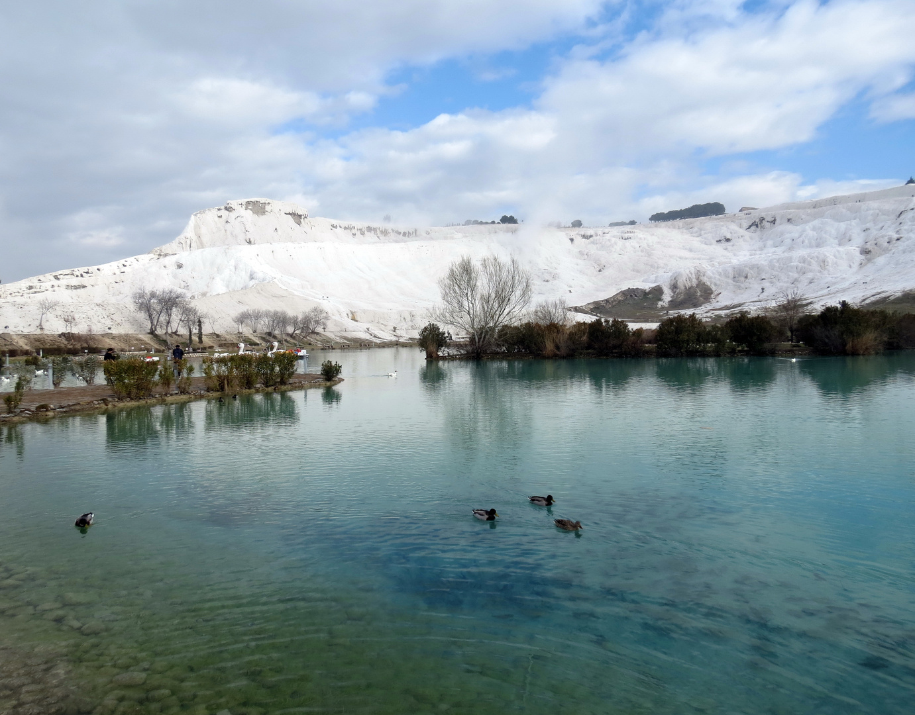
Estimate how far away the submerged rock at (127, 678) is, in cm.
504.3
